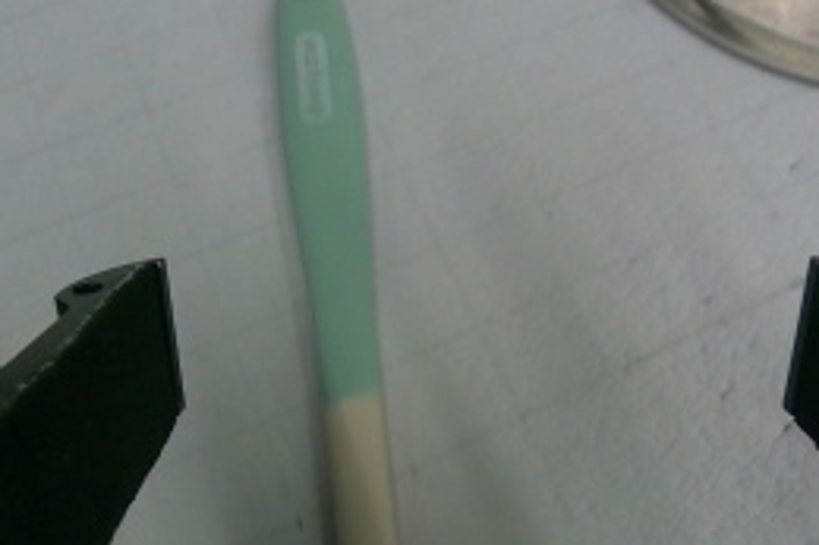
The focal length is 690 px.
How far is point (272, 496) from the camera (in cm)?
13.1
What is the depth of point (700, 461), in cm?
13.2
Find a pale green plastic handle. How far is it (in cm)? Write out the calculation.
Position in the image: (319, 70)
Edge pixels: (290, 188), (365, 181)
Apparent size = sqrt((365 - 290)**2 + (188 - 181)**2) = 75 px
Physical size ~ 1.7 cm
Depth = focal length * physical size / apparent size = 690 * 1.7 / 75 = 15.6 cm
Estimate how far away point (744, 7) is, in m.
0.17
